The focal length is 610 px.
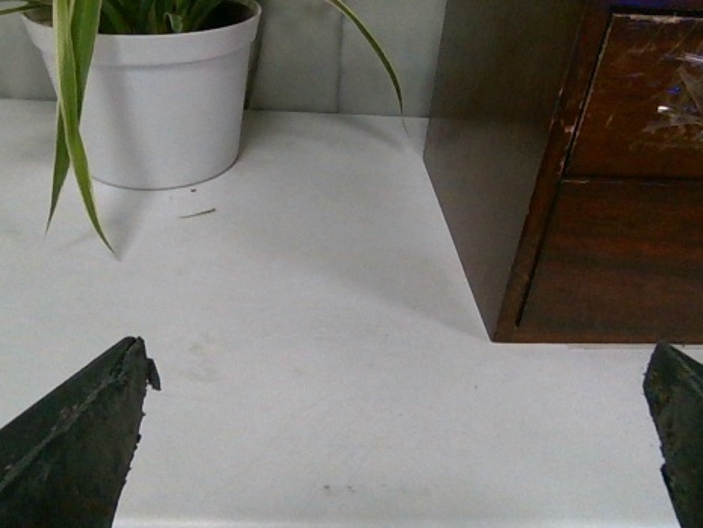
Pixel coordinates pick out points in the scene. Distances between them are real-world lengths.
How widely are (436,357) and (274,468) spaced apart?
11.5 centimetres

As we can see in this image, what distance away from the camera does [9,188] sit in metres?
0.46

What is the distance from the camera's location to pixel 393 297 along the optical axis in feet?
1.27

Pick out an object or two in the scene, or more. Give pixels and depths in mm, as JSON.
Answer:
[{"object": "drawer", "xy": [638, 105], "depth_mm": 273}]

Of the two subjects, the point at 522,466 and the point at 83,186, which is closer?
the point at 522,466

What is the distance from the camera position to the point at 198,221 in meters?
0.44

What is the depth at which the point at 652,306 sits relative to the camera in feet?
1.14

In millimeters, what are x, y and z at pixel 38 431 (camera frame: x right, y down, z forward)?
(-39, 21, 73)

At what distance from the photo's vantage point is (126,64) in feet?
1.28

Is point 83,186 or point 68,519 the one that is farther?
point 83,186

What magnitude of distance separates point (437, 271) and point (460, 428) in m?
0.14

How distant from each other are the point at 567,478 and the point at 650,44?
7.79 inches

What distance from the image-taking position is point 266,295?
37.9 centimetres

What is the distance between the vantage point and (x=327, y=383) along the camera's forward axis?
32.2cm

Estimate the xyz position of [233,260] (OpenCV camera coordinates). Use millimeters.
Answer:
(-80, -2, 407)

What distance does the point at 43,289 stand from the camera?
365 millimetres

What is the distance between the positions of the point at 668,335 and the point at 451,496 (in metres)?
0.18
